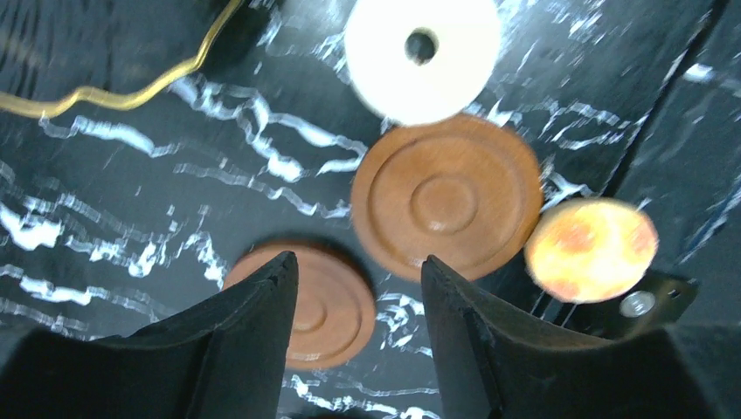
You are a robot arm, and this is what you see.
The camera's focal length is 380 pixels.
The camera's distance to the peach-coloured round cake at (592,243) comes out to 196 millimetres.
Measured left/right from the fingertips, the peach-coloured round cake at (592,243) sits 122 millimetres right.
